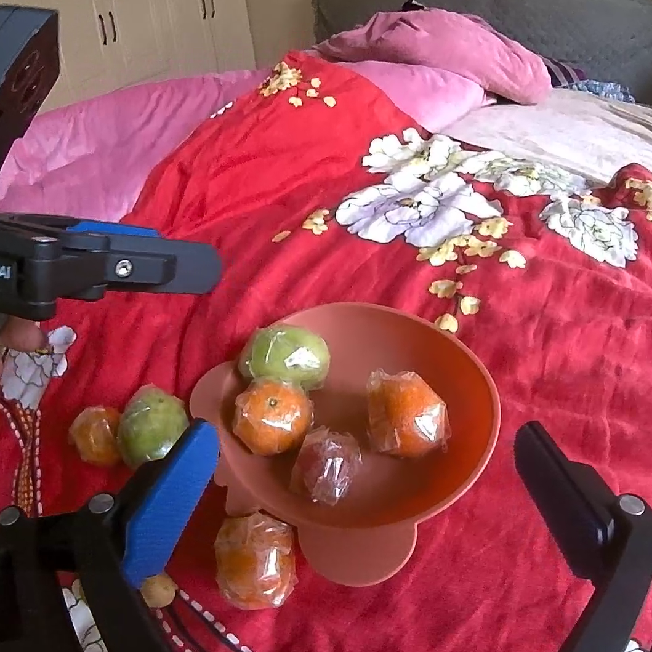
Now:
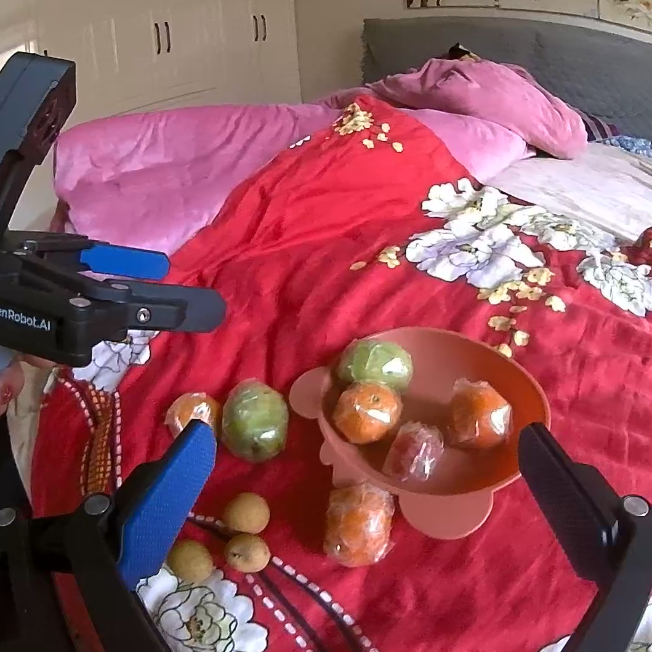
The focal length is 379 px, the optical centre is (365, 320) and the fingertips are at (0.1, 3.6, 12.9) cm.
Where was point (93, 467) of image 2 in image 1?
[20, 493]
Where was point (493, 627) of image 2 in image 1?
out of view
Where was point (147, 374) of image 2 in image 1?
[63, 386]
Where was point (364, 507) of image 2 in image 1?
[250, 547]
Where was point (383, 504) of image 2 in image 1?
[274, 542]
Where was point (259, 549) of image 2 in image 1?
[158, 585]
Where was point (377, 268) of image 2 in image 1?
[301, 237]
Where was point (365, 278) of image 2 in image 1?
[287, 249]
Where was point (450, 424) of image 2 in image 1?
[368, 429]
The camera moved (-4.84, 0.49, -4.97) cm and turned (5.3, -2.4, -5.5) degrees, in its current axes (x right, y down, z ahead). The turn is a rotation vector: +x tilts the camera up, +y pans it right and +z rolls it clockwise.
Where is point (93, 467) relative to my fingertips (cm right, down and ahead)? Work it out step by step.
Match in image 1: (20, 493)
Lens distortion: too large to triangulate
Estimated depth ~ 20.9 cm
Right of the camera ~ -19.9 cm
Down from the camera ~ 10.7 cm
From the fingertips = (right, down, depth) - fingertips = (-19.9, 10.7, 20.9) - (0.1, 3.6, 12.9) = (-20.0, 7.1, 8.0) cm
If I closed now, would that point be between the fingertips? no
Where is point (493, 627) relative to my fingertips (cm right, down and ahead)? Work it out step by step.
Match in image 1: out of view, so can't triangulate
Estimated depth ~ 12.8 cm
Right of the camera ~ 6.1 cm
Down from the camera ~ 14.6 cm
From the fingertips = (right, down, depth) - fingertips = (6.1, 14.6, 12.8) - (0.1, 3.6, 12.9) = (6.0, 11.0, -0.1) cm
If I closed now, would that point be between the fingertips? no
